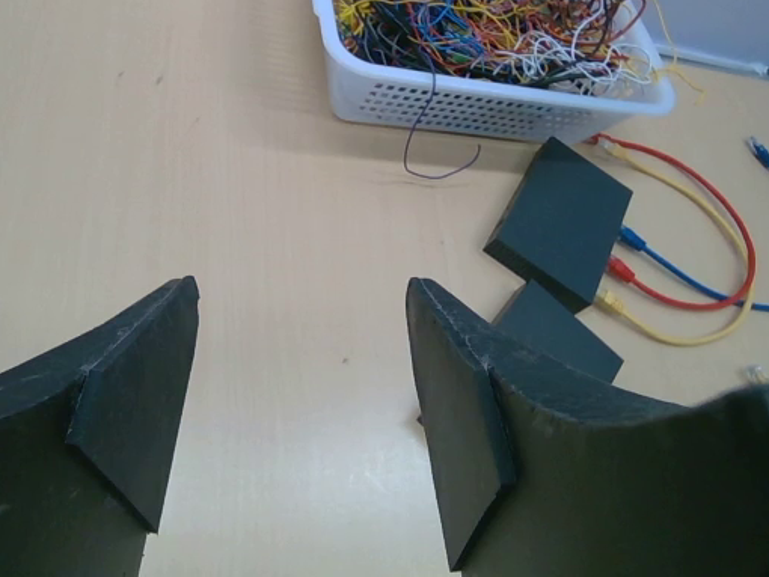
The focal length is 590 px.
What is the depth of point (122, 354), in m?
0.096
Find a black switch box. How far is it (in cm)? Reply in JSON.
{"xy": [554, 237], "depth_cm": 52.2}
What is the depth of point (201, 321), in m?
0.425
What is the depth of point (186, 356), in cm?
13.7
